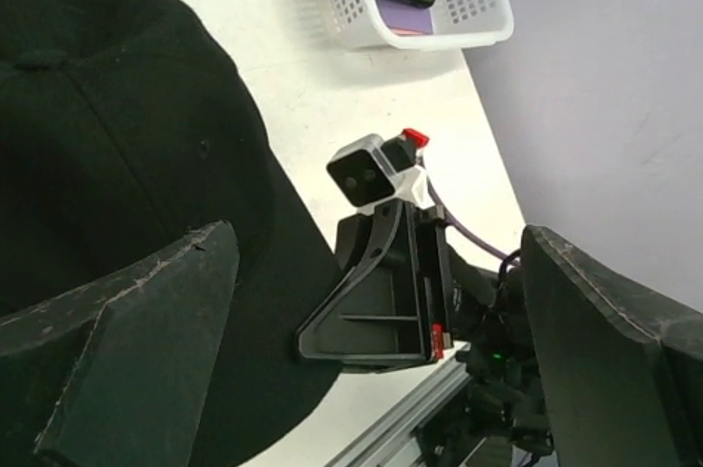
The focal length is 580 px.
need to line the fingers up with the black cap located at (101, 133), which way, left or right? Answer in a sentence.
Relative to my fingers, the black cap located at (101, 133) is on my left.
